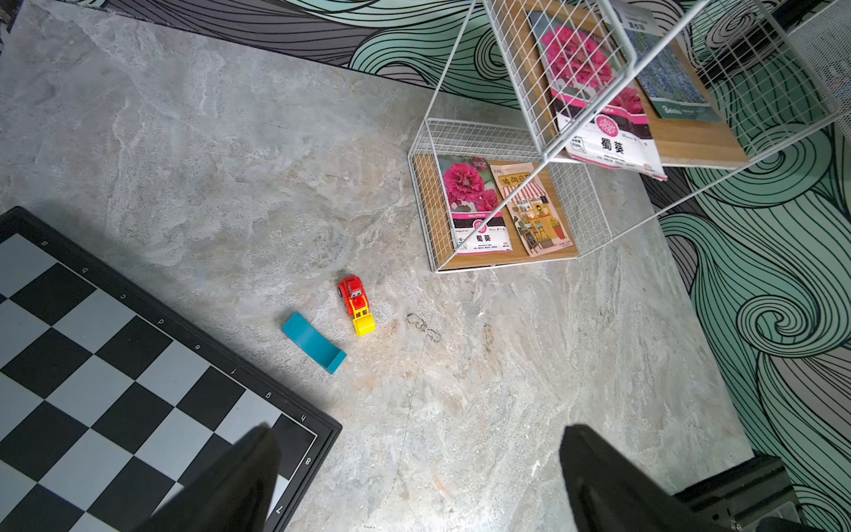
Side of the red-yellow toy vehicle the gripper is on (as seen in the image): right
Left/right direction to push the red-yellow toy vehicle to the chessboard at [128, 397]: left.
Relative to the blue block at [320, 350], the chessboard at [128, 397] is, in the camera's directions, 13.6 cm to the left, 1.6 cm down and 9.5 cm back.
